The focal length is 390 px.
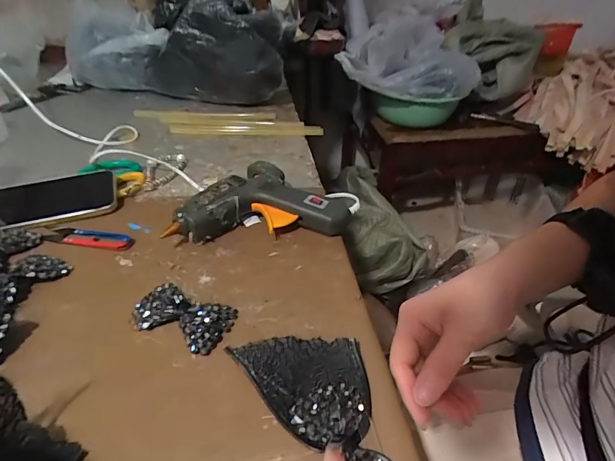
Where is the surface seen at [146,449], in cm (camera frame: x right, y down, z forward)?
(-11.5, 15.8, 27.9)

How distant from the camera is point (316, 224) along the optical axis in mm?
464

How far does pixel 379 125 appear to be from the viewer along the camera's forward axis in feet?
3.764

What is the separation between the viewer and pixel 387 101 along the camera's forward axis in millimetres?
1143

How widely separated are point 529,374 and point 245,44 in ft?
2.258

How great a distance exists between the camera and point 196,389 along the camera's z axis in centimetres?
31.6

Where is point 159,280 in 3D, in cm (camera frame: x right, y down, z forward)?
(-15.8, 5.4, 41.4)

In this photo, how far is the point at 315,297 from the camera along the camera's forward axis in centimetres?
39.3

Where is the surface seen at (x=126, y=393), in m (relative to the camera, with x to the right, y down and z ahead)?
(-0.148, 0.133, 0.316)

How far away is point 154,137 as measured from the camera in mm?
689

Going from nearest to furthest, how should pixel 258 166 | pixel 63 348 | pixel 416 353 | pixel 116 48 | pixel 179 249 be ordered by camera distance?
pixel 416 353
pixel 63 348
pixel 179 249
pixel 258 166
pixel 116 48

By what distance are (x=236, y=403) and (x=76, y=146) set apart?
55.6 cm

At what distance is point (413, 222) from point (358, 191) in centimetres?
40.4

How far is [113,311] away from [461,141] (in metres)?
1.196

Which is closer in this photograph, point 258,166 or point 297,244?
point 297,244

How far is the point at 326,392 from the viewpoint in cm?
30.3

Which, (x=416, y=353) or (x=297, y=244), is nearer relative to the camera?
(x=416, y=353)

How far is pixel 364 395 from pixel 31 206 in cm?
47.6

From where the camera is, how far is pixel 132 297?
39.6cm

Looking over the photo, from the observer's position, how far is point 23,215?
504 millimetres

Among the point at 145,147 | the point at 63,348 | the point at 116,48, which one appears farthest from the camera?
the point at 116,48

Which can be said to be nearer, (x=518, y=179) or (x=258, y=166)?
(x=258, y=166)

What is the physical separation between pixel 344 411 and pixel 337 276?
0.509 feet
